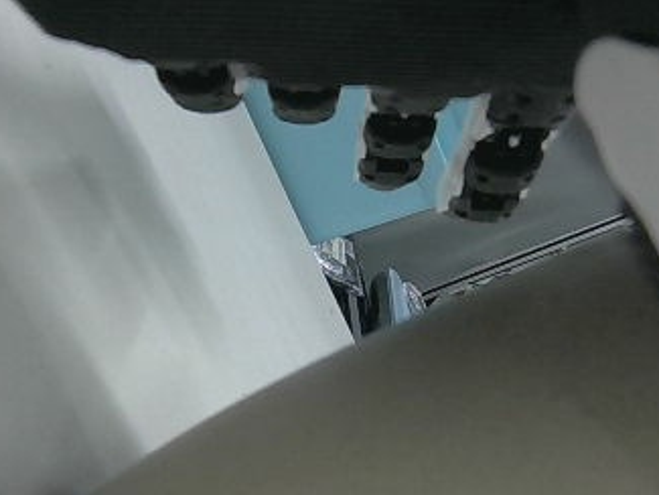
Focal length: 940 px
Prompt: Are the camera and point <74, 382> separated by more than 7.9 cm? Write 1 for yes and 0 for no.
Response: 1

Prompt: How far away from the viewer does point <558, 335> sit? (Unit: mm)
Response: Its depth is about 127 mm.

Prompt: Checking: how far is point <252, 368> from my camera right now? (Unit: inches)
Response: The camera is 12.8 in from point <252, 368>.

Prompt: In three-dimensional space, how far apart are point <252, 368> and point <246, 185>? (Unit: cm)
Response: They're about 12.8 cm apart.

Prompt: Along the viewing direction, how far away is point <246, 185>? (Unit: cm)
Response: Close to 43.0 cm.

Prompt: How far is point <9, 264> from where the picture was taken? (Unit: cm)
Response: It's 18.5 cm away.

